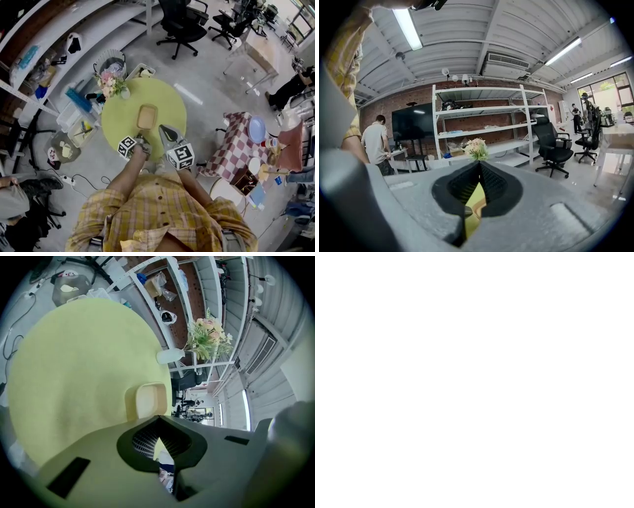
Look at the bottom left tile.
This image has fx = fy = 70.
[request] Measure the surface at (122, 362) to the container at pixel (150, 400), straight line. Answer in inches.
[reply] ~6.7 inches
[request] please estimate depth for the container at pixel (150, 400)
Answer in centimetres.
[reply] ~27.7 centimetres
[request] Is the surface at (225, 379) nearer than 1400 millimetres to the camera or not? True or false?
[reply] false
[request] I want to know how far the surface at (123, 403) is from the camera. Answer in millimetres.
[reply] ~168 millimetres
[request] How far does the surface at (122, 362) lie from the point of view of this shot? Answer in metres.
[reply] ~0.177 metres
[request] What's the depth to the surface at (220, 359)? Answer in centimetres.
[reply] ~198.5 centimetres
